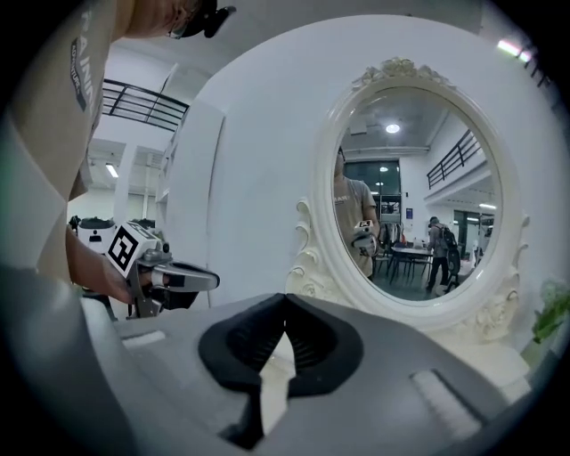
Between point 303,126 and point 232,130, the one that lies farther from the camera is point 232,130.
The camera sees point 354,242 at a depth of 11.9 inches.
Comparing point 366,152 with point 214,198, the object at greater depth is point 214,198.
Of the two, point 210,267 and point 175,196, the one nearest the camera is point 175,196.
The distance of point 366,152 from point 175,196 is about 36.2 inches.
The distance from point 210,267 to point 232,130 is 35.2 inches.
